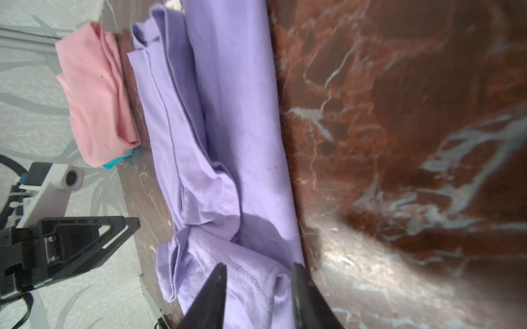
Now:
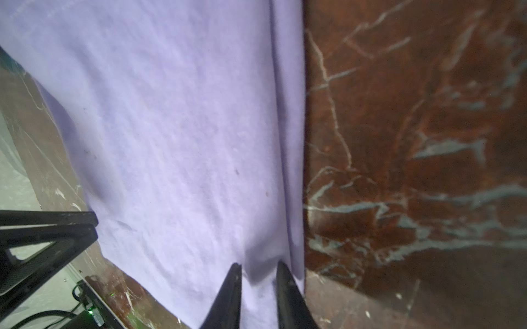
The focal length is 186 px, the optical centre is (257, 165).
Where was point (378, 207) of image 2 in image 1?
[346, 314]
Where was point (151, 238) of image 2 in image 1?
hidden
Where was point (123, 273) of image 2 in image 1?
hidden
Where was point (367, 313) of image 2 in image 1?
out of view
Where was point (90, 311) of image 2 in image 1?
out of view
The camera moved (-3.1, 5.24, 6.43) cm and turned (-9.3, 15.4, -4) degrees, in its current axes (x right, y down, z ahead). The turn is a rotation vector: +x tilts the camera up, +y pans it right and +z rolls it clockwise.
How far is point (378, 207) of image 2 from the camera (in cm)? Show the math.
In image 1: (346, 314)
Lens distortion: small, but non-square pixels can throw off triangulation
Depth ~ 7.1 cm
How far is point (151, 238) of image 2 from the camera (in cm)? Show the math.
In image 1: hidden, so can't triangulate
Depth ~ 13.8 cm
